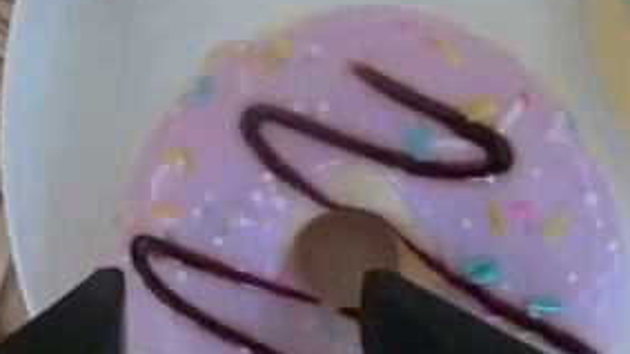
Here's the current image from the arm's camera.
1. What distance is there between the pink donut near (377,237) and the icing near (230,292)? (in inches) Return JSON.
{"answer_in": 1.0}
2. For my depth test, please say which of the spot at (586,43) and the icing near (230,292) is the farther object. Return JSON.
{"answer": "spot at (586,43)"}
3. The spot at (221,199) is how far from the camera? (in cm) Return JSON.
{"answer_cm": 11.3}
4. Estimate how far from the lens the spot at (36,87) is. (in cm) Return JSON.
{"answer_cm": 12.7}
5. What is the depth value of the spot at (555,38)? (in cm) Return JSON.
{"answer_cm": 13.9}
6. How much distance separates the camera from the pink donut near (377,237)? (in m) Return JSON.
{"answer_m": 0.116}
